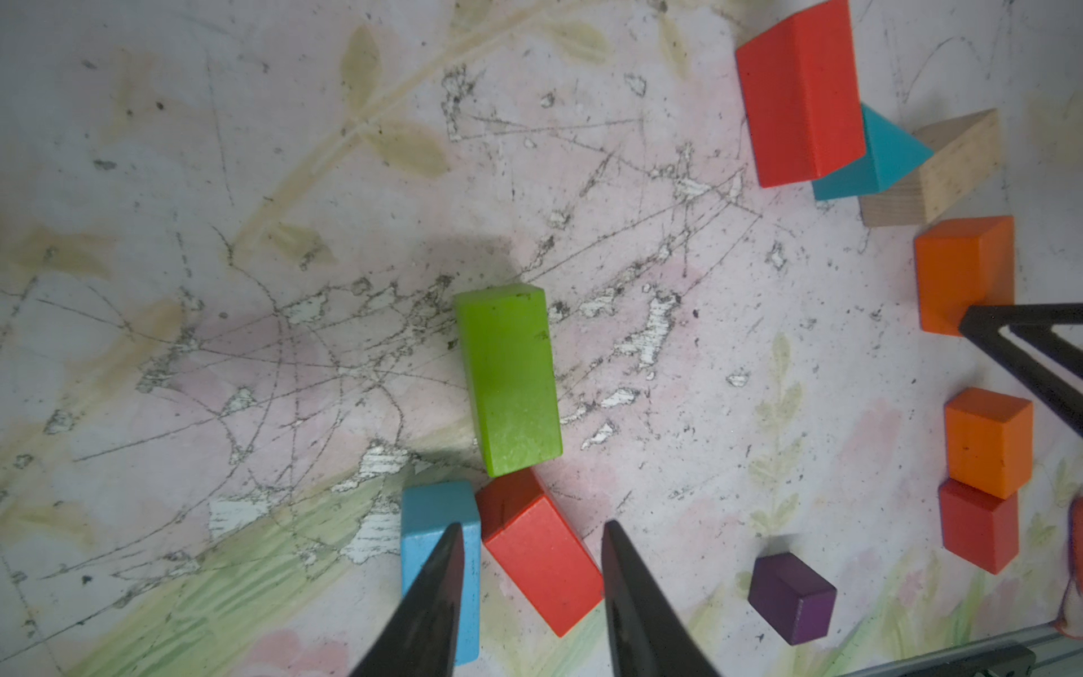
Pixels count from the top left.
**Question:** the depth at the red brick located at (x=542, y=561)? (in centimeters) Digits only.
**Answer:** 15.1

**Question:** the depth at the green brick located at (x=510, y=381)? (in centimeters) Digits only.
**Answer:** 13.4

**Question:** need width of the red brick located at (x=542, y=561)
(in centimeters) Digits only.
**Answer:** 3.0

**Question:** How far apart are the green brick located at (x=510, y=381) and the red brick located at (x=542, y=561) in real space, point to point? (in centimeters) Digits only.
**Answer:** 7.2

